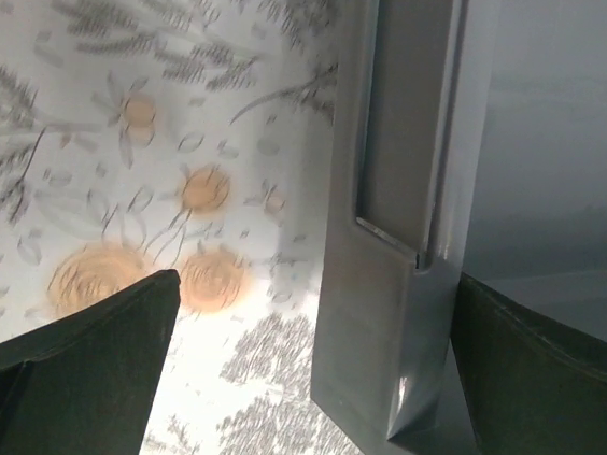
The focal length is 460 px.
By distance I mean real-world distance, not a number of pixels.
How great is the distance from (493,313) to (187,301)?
0.128m

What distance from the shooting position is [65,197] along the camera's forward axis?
17.0 centimetres

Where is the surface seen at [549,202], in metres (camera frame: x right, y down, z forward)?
(0.128, -0.013, 0.235)

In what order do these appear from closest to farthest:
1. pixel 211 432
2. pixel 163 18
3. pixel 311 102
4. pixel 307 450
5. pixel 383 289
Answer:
1. pixel 383 289
2. pixel 163 18
3. pixel 311 102
4. pixel 211 432
5. pixel 307 450

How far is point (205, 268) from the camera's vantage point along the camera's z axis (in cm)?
19.5

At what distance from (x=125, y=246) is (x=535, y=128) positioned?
0.634 feet

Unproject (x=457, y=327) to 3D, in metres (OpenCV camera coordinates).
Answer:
(0.045, 0.029, 0.134)

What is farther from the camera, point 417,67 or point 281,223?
point 281,223

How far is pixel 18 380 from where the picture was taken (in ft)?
0.233

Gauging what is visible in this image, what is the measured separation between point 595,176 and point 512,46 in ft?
0.301

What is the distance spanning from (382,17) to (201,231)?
11.1cm

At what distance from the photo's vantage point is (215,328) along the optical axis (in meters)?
0.204

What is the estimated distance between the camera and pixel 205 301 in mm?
199

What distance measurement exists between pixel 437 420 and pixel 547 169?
152 mm

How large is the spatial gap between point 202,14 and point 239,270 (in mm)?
102

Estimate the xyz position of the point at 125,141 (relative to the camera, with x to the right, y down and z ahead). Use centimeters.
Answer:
(-6.5, -3.2, 17.1)

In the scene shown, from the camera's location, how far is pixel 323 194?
204mm

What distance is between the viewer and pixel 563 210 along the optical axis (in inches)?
9.40

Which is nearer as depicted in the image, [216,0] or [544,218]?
[216,0]

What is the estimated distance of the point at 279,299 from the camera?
210 millimetres

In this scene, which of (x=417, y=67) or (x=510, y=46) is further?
(x=510, y=46)

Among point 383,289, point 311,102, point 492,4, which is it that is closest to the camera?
point 492,4

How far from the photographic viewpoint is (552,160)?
0.748 ft
